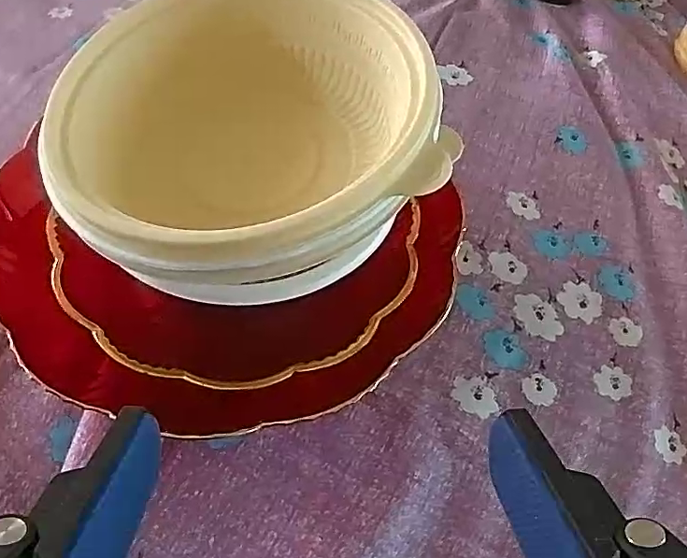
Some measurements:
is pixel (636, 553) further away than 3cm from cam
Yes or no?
Yes
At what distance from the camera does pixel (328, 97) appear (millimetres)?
About 224mm.
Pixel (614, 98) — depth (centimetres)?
Roughly 36.9cm from the viewpoint.
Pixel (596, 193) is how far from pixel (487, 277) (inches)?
Looks like 4.0in.
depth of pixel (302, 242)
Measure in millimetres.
I'd estimate 164mm.
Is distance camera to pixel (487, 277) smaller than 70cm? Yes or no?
Yes
